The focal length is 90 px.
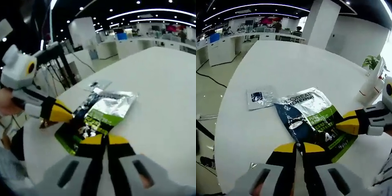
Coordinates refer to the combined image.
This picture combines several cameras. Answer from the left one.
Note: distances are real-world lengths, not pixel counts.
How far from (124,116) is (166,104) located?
0.095m

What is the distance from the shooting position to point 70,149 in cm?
12.1

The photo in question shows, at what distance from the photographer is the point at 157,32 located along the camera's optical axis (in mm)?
2627

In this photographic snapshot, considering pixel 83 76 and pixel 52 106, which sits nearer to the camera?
pixel 52 106

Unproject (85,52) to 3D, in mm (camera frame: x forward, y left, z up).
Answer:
(1686, 302, 1001)

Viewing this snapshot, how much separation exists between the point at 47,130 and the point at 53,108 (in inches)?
3.13

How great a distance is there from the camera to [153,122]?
0.114m

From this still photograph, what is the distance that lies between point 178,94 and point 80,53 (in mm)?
1868

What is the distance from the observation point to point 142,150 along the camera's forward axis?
0.288ft

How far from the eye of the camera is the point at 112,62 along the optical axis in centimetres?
260.9

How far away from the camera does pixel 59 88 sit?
1.526m

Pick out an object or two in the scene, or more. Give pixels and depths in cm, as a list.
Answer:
- small sachet (99, 85): 25.7 cm

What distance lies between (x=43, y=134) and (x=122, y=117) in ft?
0.605

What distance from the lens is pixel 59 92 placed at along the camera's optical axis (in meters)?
1.542

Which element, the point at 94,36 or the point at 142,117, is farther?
the point at 94,36

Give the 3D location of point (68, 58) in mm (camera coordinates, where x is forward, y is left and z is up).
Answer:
(1522, 601, 785)

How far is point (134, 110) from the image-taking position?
146mm

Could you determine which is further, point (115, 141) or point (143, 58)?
point (143, 58)
